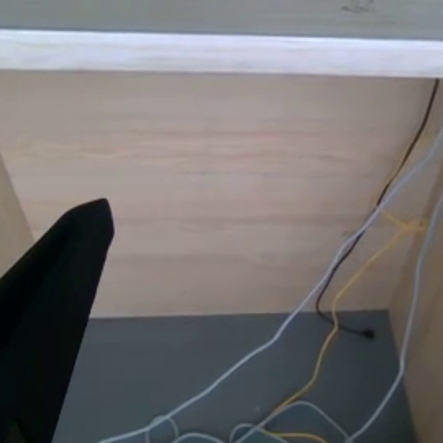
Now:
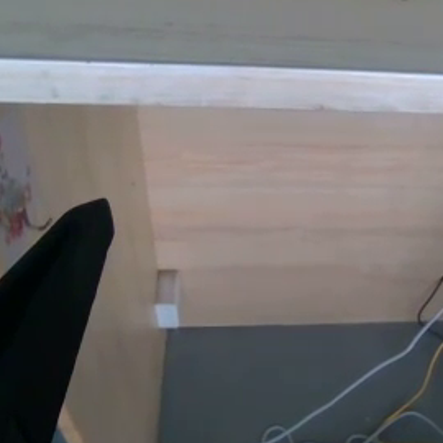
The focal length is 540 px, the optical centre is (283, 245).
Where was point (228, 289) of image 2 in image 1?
[119, 278]
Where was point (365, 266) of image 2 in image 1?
[251, 255]
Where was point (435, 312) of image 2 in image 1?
[331, 302]
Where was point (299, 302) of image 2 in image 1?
[194, 291]
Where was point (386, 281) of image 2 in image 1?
[277, 270]
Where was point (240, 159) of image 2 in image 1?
[94, 147]
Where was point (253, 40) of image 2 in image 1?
out of view
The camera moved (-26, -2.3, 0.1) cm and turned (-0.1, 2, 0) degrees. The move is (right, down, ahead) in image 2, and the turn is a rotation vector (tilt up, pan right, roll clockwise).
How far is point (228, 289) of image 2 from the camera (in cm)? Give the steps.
In image 1: (119, 278)
Lens distortion: small
With the camera's turn undone = (119, 278) rotated by (0.1, -2, 0) degrees = (98, 277)
Shift in x = 98 - 228 = -130 px
Pixels from centre = 98 - 283 = -185 px
Depth = (focal length * move right - pixels from centre * move ahead) / shift = (540 * (-26) - (-185) * 0.1) / (-130) = (-14040 - (-18.5)) / (-130) = -14021.5 / (-130) = 107.9 cm
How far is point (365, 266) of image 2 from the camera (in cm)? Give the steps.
In image 1: (251, 255)
Lens distortion: small
With the camera's turn undone = (251, 255) rotated by (0.1, -2, 0) degrees = (232, 254)
Shift in x = 232 - 365 = -133 px
Pixels from centre = 232 - 283 = -51 px
Depth = (focal length * move right - pixels from centre * move ahead) / shift = (540 * (-26) - (-51) * 0.1) / (-133) = (-14040 - (-5.1)) / (-133) = -14034.9 / (-133) = 105.5 cm
